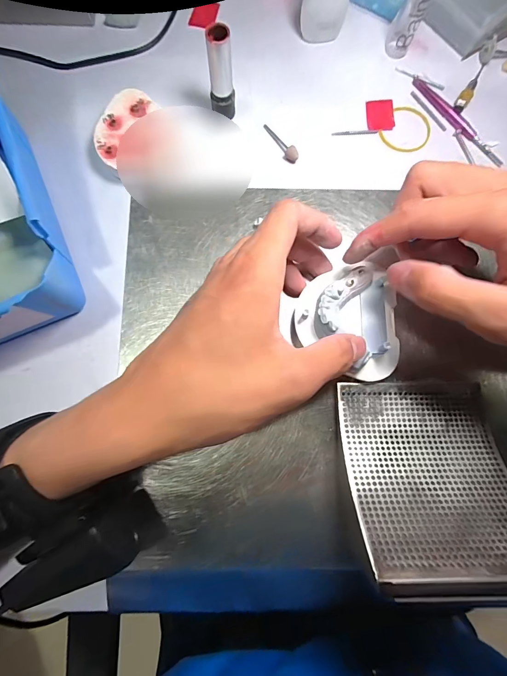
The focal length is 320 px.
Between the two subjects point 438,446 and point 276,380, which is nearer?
point 276,380

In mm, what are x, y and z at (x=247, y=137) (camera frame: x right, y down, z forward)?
(-5, -159, 252)

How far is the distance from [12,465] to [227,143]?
0.250m

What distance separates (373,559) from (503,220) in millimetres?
168

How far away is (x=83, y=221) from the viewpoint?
0.235m

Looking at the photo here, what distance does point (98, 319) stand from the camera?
224 mm

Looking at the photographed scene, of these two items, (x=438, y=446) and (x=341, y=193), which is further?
(x=341, y=193)

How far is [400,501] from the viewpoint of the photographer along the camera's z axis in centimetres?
18.0

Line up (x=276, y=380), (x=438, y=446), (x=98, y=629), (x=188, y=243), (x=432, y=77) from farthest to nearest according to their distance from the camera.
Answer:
(x=98, y=629) > (x=432, y=77) > (x=188, y=243) > (x=438, y=446) > (x=276, y=380)

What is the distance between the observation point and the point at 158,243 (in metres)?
0.235

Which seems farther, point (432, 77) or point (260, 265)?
point (432, 77)

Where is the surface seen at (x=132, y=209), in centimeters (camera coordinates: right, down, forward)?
(-9.1, -9.6, 23.8)

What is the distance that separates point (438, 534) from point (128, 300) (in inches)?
9.26

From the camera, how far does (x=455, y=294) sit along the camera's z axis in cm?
15.1

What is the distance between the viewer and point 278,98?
26.2 cm

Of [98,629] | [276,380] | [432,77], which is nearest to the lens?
[276,380]

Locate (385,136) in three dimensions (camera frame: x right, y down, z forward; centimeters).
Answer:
(10.7, -16.3, 25.6)

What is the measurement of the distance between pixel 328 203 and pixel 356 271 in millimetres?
70

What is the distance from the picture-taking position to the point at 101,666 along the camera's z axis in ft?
1.128

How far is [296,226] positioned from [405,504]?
16.6 cm

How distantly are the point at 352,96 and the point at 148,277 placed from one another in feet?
0.738

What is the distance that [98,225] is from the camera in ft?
0.776

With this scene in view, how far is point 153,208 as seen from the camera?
23.8 centimetres
